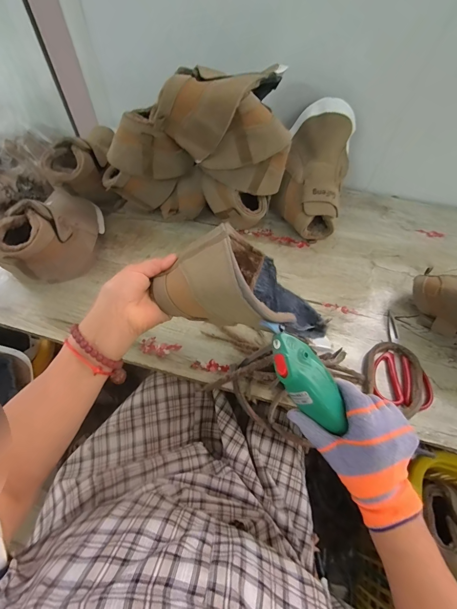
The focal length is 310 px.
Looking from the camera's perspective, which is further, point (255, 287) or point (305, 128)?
point (305, 128)

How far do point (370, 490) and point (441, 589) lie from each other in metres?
0.088

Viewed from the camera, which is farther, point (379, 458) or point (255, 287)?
point (255, 287)

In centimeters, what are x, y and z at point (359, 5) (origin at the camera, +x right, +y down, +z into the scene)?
(27.0, -61.9, 63.2)

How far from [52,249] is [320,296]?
0.506 m

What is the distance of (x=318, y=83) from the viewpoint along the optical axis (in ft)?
2.451

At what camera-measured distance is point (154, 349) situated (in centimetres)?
55.2

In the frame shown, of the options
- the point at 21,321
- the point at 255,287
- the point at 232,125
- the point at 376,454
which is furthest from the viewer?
the point at 21,321

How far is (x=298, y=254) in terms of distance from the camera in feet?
2.272

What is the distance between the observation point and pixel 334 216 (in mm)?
687

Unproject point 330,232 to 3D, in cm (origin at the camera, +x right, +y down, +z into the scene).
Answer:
(23.7, -16.8, 71.0)

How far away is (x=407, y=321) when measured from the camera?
613 millimetres

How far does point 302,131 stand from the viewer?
2.133ft

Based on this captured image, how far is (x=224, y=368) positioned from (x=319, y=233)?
389mm

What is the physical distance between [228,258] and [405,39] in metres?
0.707

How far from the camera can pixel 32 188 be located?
0.806 meters

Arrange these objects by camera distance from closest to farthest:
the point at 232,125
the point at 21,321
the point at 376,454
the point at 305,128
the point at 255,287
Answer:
the point at 376,454
the point at 255,287
the point at 232,125
the point at 21,321
the point at 305,128

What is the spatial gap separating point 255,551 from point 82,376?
23.7cm

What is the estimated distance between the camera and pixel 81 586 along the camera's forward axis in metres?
0.210

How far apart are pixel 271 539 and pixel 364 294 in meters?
0.469

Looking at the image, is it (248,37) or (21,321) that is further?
(248,37)

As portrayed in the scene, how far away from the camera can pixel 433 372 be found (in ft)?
1.834

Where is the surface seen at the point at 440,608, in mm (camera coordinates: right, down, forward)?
(186, 268, 268)
